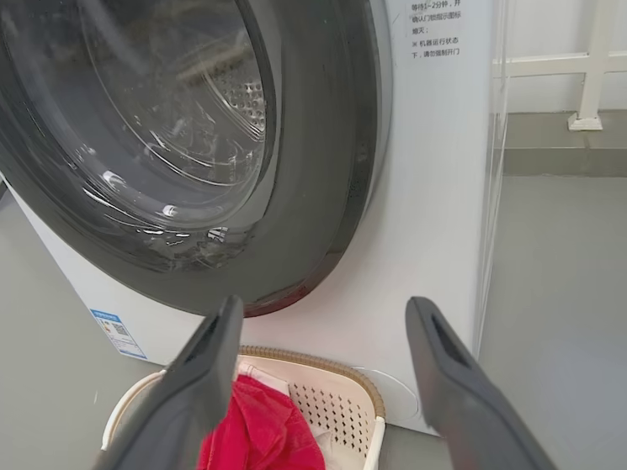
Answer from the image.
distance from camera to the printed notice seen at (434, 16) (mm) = 243
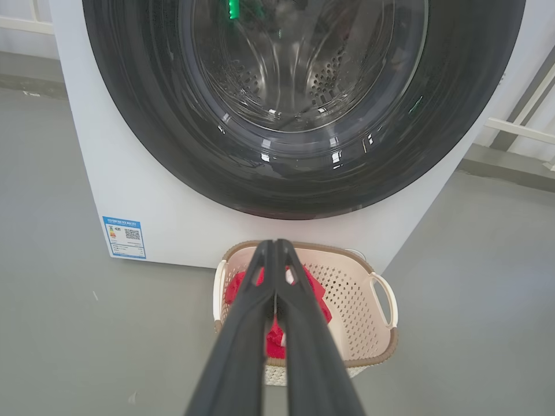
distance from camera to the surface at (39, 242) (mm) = 588
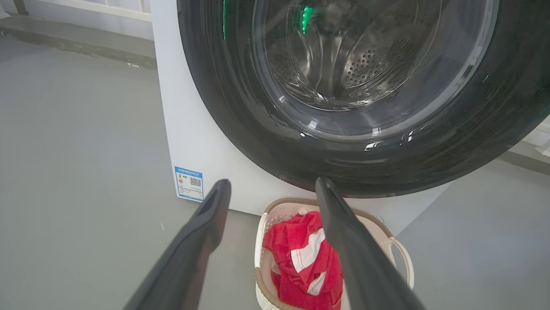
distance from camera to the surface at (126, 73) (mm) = 1049
